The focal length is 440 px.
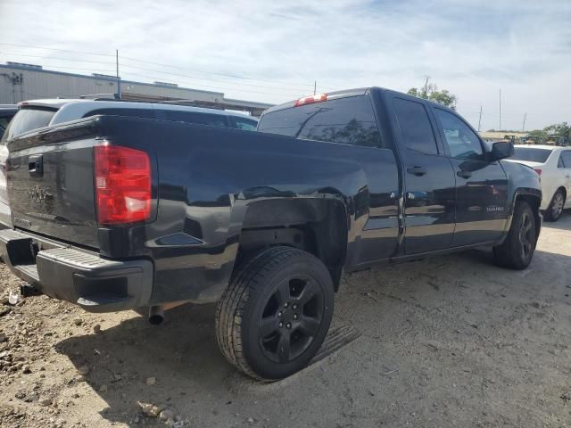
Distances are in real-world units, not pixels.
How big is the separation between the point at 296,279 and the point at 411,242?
1.40 meters

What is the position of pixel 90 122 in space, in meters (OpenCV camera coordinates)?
(-0.96, -0.45, 2.17)

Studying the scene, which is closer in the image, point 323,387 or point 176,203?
point 176,203

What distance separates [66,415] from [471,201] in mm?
3795

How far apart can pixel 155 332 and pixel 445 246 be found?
2713mm

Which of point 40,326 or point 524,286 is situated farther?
point 524,286

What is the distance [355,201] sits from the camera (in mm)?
3117

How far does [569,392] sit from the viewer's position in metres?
2.76

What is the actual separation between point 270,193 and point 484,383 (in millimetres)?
1845

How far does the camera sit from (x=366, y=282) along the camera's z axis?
15.6 ft

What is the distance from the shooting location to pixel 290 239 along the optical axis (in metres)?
3.07

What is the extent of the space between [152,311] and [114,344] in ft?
3.25

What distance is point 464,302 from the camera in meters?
4.26

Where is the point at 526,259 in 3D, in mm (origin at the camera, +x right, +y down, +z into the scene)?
(2967, 554, 5434)

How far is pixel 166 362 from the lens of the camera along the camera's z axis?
9.82 feet

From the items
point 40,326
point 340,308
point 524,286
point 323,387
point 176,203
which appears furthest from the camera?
point 524,286

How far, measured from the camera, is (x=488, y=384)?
2.82 m

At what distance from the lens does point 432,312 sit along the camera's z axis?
3986mm

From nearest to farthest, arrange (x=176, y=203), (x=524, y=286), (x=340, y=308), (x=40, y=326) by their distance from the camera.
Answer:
(x=176, y=203) < (x=40, y=326) < (x=340, y=308) < (x=524, y=286)

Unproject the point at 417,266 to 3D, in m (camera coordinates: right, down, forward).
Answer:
(1.60, 0.64, 5.38)

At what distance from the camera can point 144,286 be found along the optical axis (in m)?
2.14

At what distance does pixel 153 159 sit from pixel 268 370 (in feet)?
4.65

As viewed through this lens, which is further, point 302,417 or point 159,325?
point 159,325
